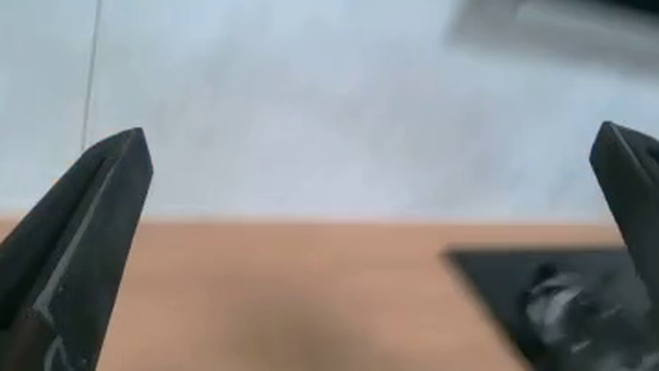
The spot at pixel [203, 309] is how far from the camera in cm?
66.9cm
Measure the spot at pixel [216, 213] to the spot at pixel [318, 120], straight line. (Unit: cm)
18.8cm
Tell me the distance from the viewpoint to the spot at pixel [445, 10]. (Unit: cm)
77.4cm
